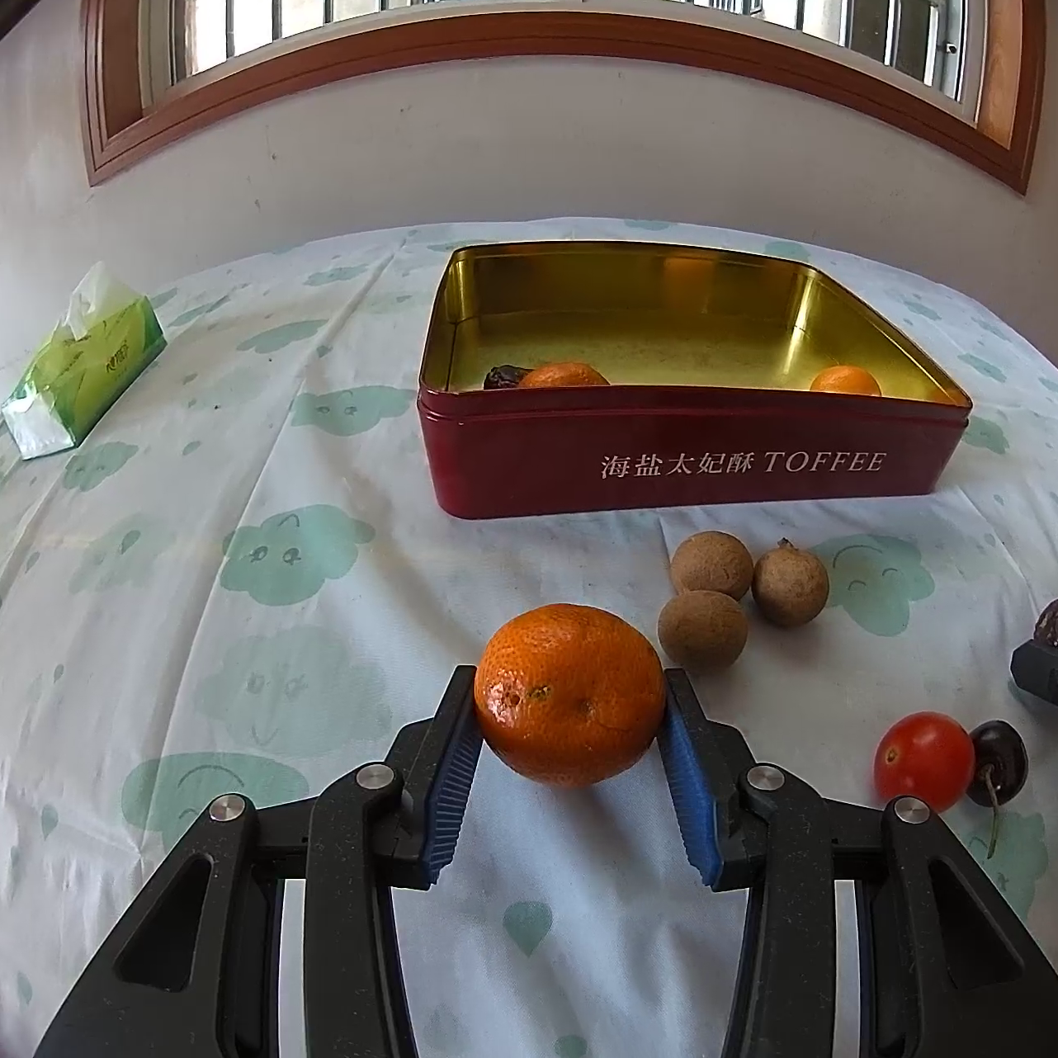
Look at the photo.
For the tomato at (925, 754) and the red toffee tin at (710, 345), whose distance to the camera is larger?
The red toffee tin
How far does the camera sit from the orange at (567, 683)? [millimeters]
95 millimeters
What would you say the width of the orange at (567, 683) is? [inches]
1.5 inches
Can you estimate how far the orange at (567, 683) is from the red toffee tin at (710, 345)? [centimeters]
25.0 centimeters
